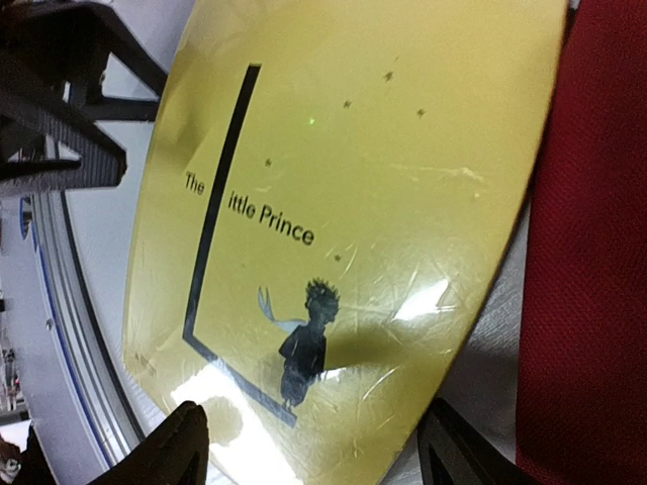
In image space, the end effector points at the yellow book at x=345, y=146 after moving up.
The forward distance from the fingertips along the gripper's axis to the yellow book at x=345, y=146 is 3 centimetres.
